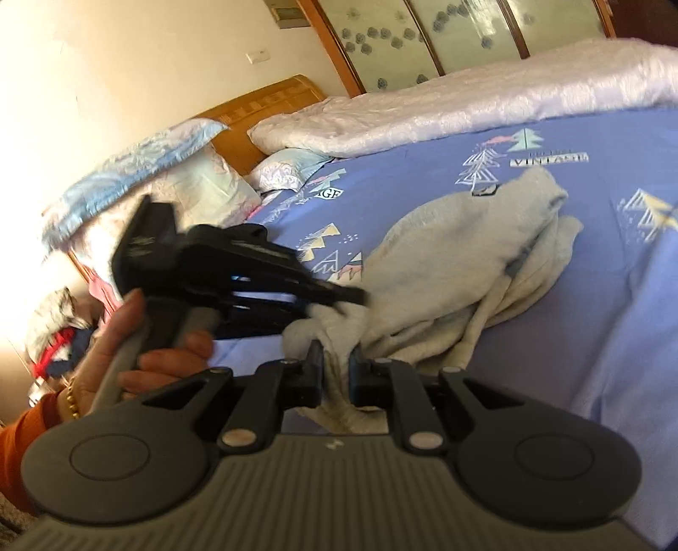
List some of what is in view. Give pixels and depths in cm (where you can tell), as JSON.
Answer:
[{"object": "glossy wooden headboard", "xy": [262, 101], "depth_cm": 150.9}, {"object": "orange sleeve", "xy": [17, 449]}]

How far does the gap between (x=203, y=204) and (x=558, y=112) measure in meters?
1.066

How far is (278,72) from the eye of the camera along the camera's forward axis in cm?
168.4

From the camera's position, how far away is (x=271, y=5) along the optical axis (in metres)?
1.602

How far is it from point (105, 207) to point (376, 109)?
46.78 inches

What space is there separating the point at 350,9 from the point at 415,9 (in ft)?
1.625

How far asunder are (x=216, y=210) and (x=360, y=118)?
29.72 inches

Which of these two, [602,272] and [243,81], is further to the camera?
[243,81]

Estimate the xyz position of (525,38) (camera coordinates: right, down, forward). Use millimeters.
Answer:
(1228, -1501, 1329)

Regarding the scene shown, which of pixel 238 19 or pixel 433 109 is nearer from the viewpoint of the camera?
pixel 433 109

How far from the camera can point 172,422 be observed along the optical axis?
5.7 centimetres

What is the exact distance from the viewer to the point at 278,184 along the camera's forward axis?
109.7 centimetres

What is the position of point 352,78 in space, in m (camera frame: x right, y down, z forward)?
(0.142, -1.493, 2.109)

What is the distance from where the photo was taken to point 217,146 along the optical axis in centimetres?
127.4

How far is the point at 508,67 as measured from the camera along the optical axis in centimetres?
99.5

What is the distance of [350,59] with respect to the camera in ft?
6.690

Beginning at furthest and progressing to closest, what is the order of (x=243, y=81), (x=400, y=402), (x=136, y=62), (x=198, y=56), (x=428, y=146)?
(x=243, y=81), (x=198, y=56), (x=136, y=62), (x=428, y=146), (x=400, y=402)

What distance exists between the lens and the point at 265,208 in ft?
3.415
